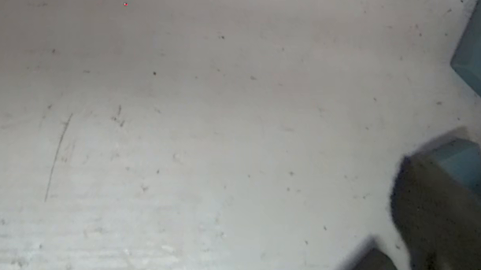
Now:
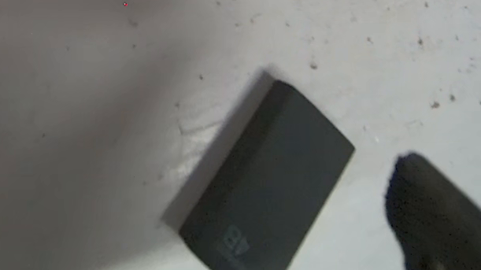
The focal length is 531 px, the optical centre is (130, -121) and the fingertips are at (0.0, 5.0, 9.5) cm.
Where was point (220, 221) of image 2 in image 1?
out of view
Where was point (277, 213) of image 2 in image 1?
out of view
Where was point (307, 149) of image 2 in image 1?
out of view
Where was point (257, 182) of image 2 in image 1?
out of view
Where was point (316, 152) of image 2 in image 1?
out of view
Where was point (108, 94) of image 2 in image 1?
[266, 218]
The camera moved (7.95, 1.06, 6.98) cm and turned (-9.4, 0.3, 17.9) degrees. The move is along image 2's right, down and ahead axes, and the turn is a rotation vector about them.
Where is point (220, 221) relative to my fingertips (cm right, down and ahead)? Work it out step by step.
Same point in image 1: out of view, so can't triangulate
Depth ≈ 12.6 cm
Right of the camera ≈ 2.1 cm
Down from the camera ≈ 7.6 cm
From the fingertips = (right, down, depth) - fingertips = (2.1, 7.6, 12.6) - (0.0, 5.0, 9.5) = (2.1, 2.6, 3.1) cm
Between the fingers? no
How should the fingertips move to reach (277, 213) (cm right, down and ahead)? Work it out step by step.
Same point in image 1: out of view, so can't triangulate
Depth ≈ 13.0 cm
Right of the camera ≈ 3.6 cm
Down from the camera ≈ 7.7 cm
From the fingertips = (right, down, depth) - fingertips = (3.6, 7.7, 13.0) - (0.0, 5.0, 9.5) = (3.6, 2.7, 3.5) cm
Between the fingers? no
